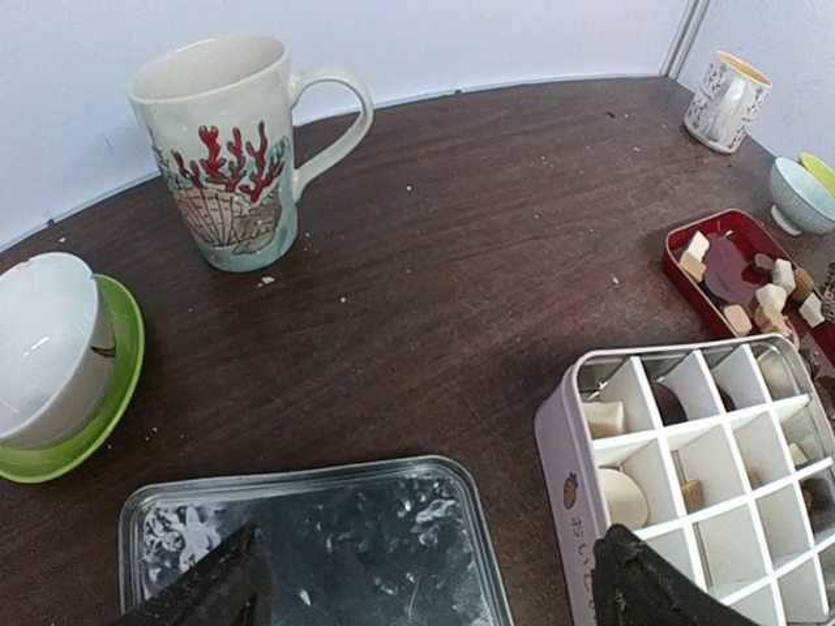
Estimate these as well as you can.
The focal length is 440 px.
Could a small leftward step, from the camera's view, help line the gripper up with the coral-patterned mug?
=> Yes
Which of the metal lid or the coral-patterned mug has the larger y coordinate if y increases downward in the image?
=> The metal lid
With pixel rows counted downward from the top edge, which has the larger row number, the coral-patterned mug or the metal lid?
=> The metal lid
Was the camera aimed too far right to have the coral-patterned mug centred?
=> Yes
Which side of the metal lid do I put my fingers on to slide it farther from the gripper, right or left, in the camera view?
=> Right
